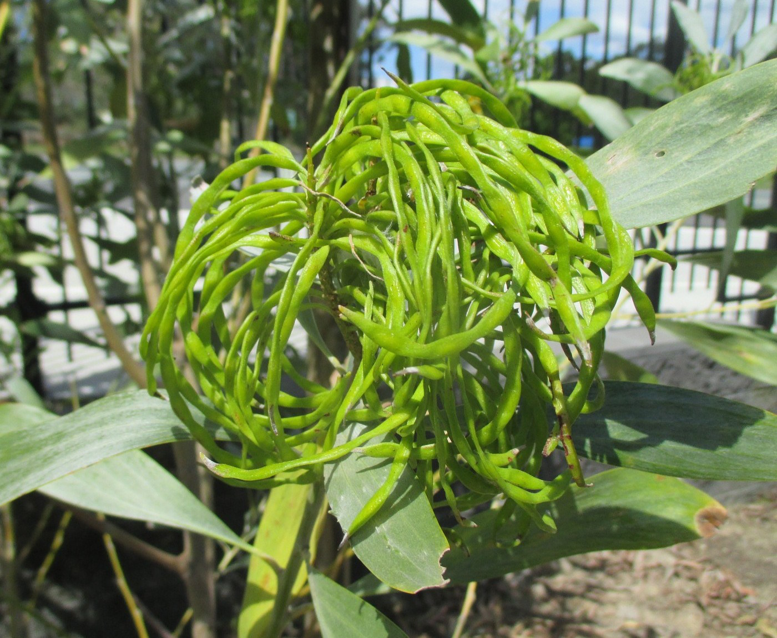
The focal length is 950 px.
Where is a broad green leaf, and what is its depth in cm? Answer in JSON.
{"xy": [590, 523], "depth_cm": 20.7}
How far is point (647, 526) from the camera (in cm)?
20.4
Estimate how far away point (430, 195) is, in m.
0.15
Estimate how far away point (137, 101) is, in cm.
29.3
